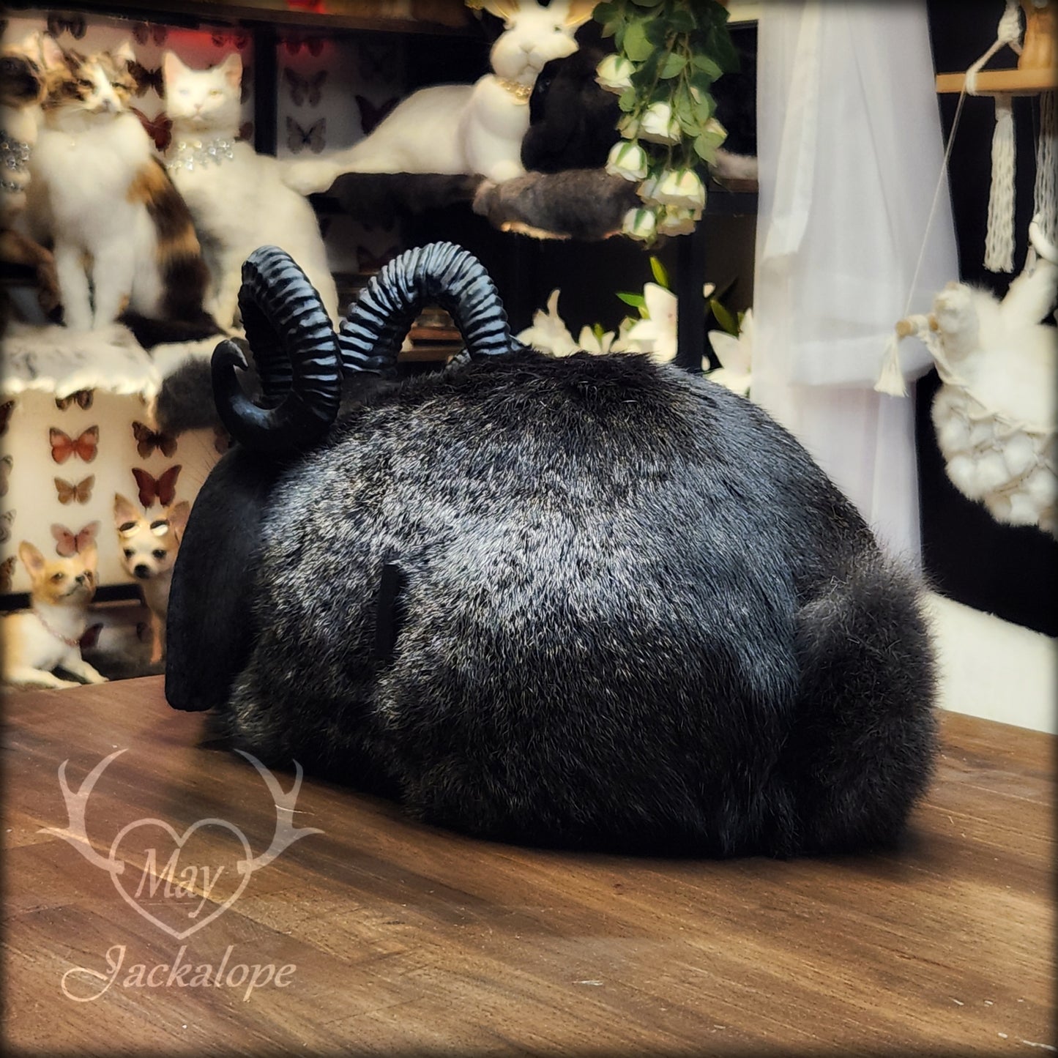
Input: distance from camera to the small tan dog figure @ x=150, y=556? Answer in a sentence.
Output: Looking through the camera, the small tan dog figure @ x=150, y=556 is about 2.88 metres away.
